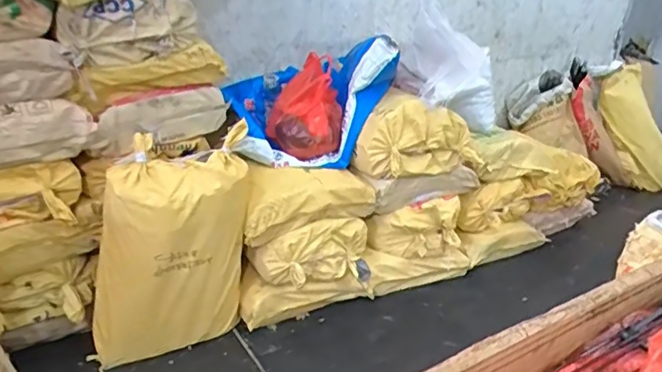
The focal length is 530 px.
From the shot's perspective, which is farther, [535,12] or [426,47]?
[535,12]

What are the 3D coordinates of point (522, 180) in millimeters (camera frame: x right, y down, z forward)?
(754, -20, 2079)

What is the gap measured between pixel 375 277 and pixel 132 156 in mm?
888

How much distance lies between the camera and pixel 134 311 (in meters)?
1.488

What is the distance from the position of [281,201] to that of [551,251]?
50.06 inches

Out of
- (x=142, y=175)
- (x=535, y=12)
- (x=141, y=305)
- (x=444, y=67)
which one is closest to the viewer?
(x=142, y=175)

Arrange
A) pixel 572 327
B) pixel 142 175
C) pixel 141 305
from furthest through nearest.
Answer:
pixel 141 305 → pixel 142 175 → pixel 572 327

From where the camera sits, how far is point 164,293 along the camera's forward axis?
4.882 feet

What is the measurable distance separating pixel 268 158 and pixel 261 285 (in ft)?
1.298

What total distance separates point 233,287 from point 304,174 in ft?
1.321

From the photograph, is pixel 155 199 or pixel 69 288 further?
pixel 69 288

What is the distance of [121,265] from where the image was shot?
1.431 meters

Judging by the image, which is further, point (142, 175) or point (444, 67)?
point (444, 67)

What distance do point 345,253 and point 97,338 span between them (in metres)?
0.782

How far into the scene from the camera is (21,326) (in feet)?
5.120

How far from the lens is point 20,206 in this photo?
4.610 feet

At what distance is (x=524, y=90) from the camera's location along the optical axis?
2.614m

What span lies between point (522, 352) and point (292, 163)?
1274mm

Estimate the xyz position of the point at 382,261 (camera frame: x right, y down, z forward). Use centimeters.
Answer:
(18.2, 26.4, 186.1)

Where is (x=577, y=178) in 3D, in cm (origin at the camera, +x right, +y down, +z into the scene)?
(104.2, -3.1, 223.9)

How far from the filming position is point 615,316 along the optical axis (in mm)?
493

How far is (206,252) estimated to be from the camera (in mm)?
1470

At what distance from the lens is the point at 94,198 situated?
163.2 cm
